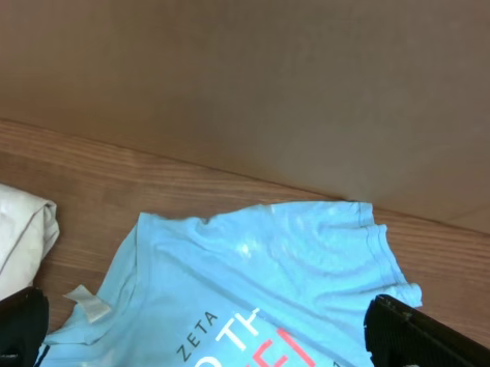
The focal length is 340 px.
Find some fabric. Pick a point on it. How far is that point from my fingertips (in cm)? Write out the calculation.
Where the fingertips would meet: at (206, 306), depth ≈ 9.5 cm
Fabric: at (239, 290), depth ≈ 40.4 cm
Ahead = object depth − fingertip depth = 40.4 − 9.5 = 30.9 cm
Right of the fingertips ≈ 3.7 cm
Down from the fingertips ≈ 9.0 cm
Straight-line distance = √(ahead² + right² + down²) = √(30.9² + 3.7² + 9.0²) = 32.4 cm
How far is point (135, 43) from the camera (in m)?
0.259
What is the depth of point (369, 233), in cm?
44.6
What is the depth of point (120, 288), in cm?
38.4
